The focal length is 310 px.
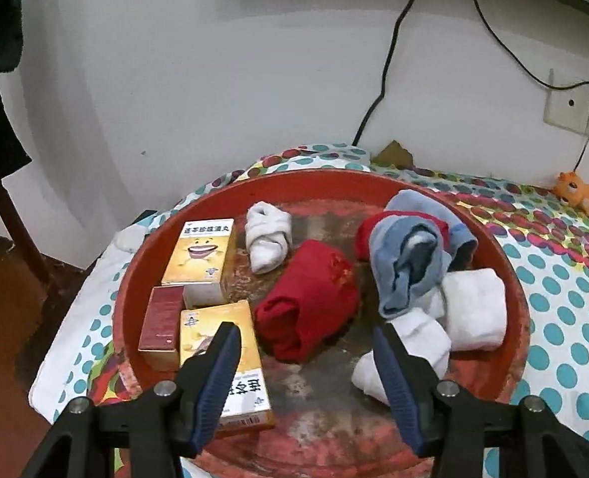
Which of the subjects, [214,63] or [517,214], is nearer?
[517,214]

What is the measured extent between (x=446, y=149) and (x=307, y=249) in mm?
307

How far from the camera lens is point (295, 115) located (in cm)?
45.2

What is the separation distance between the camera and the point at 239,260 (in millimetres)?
288

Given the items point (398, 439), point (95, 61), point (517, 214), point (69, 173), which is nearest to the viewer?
point (398, 439)

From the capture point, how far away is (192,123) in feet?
1.683

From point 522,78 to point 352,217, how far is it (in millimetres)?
325

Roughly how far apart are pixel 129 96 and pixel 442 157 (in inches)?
23.29

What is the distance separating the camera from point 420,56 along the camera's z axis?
338 millimetres

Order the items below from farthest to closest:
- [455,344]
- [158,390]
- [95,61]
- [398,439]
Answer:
1. [95,61]
2. [455,344]
3. [398,439]
4. [158,390]

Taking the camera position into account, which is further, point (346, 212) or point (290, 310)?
point (346, 212)

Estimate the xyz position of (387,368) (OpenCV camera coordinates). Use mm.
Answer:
(32, 45, 96)

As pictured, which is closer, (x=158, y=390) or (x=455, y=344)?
(x=158, y=390)

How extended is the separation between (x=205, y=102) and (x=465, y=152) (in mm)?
431

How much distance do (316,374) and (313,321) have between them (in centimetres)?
4.0

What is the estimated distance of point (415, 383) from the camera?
0.076 m

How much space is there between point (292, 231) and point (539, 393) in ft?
0.899

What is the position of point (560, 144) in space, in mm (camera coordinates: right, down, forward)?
(404, -150, 321)

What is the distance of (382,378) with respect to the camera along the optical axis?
99mm

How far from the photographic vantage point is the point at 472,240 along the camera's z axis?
21.7 cm

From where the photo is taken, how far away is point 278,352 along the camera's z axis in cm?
19.7

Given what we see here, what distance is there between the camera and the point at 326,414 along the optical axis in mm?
168

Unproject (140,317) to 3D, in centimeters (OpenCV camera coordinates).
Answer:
(-12.1, 6.1, 21.4)
